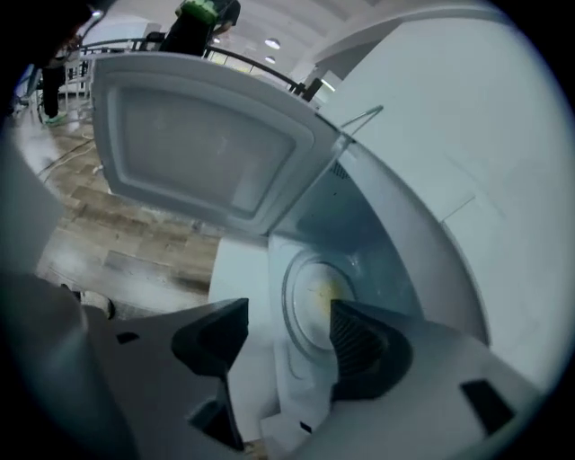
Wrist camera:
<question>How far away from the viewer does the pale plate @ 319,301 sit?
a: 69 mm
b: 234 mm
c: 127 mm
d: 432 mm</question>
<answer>b: 234 mm</answer>
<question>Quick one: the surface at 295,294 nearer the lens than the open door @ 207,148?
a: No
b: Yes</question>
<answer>a: No</answer>
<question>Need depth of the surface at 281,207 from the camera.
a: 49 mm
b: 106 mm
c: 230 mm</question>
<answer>c: 230 mm</answer>
